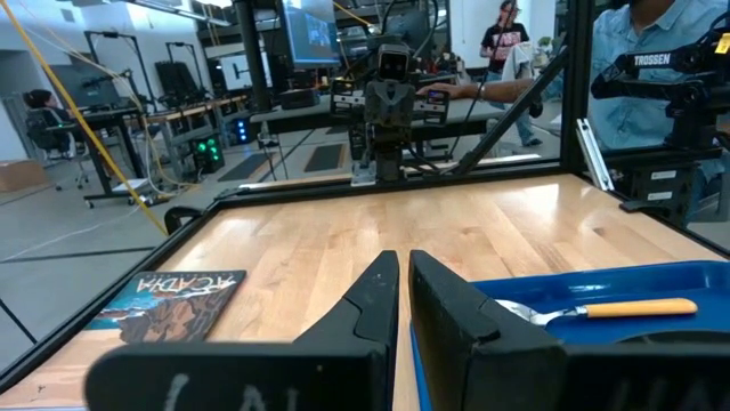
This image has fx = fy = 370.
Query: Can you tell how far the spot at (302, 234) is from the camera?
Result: It's roughly 617 mm from the lens.
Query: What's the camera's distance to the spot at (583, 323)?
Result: It's about 342 mm away.
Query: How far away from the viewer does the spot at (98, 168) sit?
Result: I'd say 4011 mm.
